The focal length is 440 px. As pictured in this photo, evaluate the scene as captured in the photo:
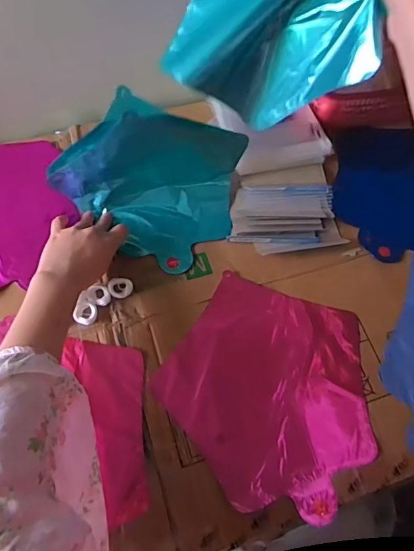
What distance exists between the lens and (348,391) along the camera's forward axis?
49.0cm

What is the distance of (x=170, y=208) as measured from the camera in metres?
0.584

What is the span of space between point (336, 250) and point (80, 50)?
45.9 centimetres

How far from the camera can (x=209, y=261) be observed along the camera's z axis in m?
0.554

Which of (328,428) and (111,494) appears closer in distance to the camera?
(111,494)

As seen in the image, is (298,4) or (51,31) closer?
(298,4)

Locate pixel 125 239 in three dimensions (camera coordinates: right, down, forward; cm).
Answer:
(-10.3, -4.6, 55.2)

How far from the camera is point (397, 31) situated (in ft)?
1.199

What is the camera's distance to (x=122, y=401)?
0.470 meters

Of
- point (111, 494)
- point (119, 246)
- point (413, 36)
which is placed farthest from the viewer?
point (119, 246)

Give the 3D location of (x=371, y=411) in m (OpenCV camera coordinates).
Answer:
(0.183, 0.151, 0.485)

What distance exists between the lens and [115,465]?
440mm

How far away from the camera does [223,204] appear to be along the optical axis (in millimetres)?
586

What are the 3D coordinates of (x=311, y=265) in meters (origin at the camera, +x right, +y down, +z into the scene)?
(0.133, -0.012, 0.553)

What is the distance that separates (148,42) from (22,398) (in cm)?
53.6

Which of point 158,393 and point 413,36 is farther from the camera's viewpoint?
point 158,393

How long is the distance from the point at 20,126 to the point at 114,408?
1.418 feet

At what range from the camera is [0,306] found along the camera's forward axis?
1.692 feet

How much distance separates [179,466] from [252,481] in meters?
0.077

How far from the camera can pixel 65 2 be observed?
0.589m

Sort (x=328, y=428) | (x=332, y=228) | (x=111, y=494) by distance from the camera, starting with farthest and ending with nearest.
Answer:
(x=332, y=228), (x=328, y=428), (x=111, y=494)

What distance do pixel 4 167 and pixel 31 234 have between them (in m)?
0.129

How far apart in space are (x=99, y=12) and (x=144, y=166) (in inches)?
10.30
